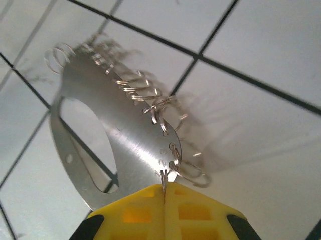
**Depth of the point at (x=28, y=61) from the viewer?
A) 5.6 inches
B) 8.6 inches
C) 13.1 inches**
B

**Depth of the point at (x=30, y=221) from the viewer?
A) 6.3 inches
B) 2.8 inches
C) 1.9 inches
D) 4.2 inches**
A

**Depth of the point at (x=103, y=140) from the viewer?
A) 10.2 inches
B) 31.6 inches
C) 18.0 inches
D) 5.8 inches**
D

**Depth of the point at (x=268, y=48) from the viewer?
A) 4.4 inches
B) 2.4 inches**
A

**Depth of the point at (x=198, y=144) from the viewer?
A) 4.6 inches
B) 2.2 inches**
A

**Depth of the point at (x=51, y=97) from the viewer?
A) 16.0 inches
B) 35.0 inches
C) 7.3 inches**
C

